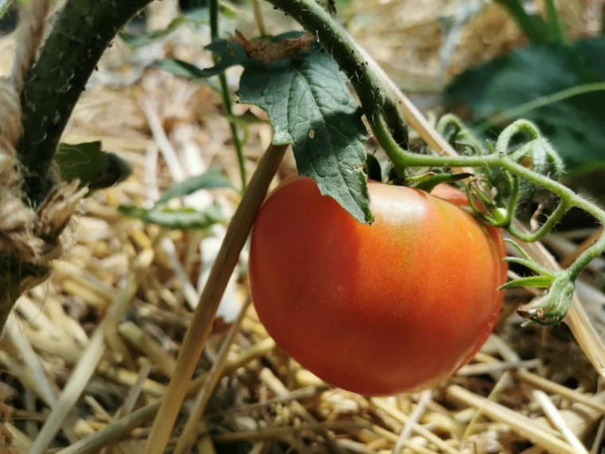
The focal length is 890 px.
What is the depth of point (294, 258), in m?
0.258
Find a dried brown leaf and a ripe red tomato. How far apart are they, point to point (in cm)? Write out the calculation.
Dried brown leaf: at (272, 47), depth ≈ 26.3 cm
Ripe red tomato: at (376, 284), depth ≈ 25.2 cm
Offset in the image plane ≈ 7.5 cm
Depth offset = 26.3 - 25.2 = 1.1 cm
Straight-line distance = sqrt(offset in the image plane^2 + depth offset^2) = sqrt(7.5^2 + 1.1^2) = 7.6 cm
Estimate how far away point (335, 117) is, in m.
0.253
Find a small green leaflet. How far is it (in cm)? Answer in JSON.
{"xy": [314, 122], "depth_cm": 25.1}
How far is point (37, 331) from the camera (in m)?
0.343
